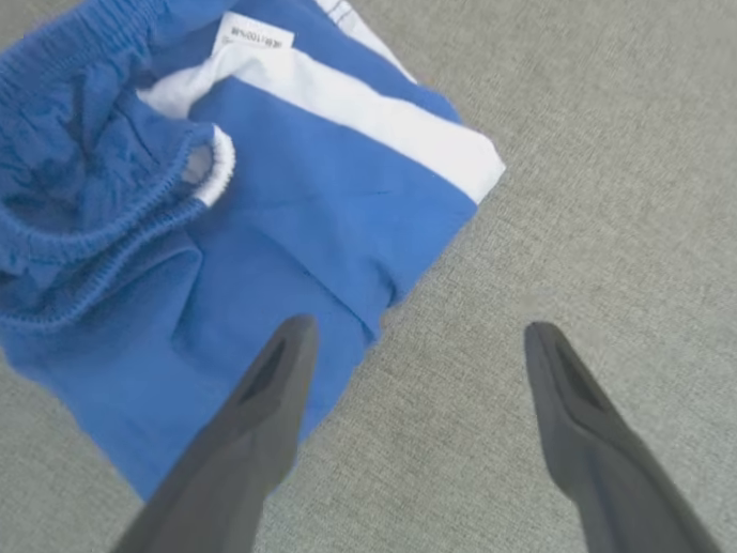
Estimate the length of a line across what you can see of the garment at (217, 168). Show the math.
True size ≈ 17.2 cm
Opposite edges: (35, 379), (353, 13)
Size in pixels = sqrt((353 - 35)^2 + (379 - 13)^2) = 485 px
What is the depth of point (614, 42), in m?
0.229
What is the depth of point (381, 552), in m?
0.191
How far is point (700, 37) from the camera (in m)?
0.236
